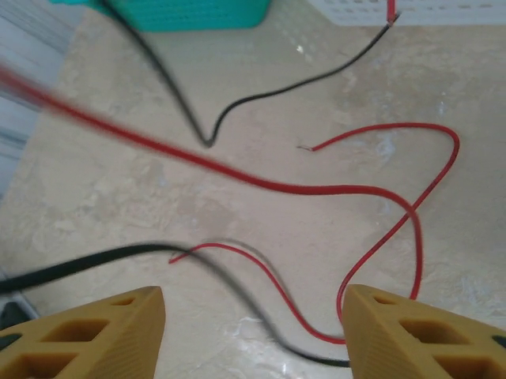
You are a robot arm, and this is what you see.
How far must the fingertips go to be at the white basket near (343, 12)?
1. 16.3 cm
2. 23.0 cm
2. 23.0 cm
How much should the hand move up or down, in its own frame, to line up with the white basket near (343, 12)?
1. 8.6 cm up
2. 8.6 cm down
1. 8.6 cm up
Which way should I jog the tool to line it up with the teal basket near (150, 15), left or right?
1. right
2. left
2. left
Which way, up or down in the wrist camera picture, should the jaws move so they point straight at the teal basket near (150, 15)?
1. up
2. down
1. up
